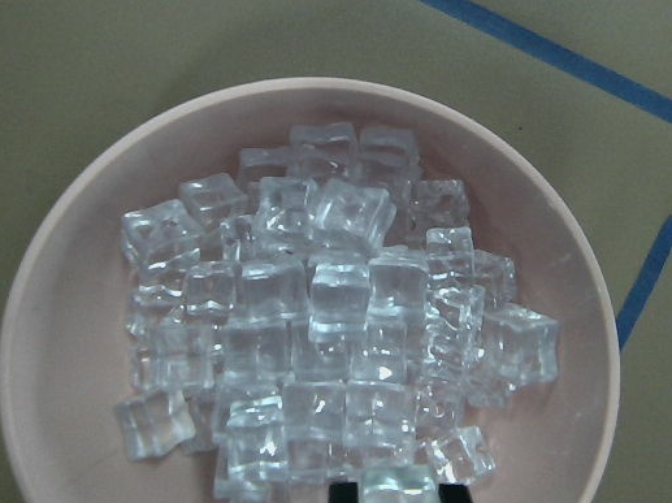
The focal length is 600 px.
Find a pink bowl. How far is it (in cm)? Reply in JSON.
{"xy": [64, 374], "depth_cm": 22.0}
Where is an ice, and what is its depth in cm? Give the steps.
Pixel: (154, 417)
Opposite edges: (124, 434), (188, 412)
Size in pixels = √((188 − 124)² + (434 − 412)²) = 68 px
Physical size ≈ 2.7 cm
Depth = focal length × physical size / size in pixels = 600 × 2.7 / 68 = 23.8 cm
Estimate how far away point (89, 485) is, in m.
0.223
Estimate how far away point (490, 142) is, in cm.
18.9
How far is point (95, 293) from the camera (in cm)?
23.4
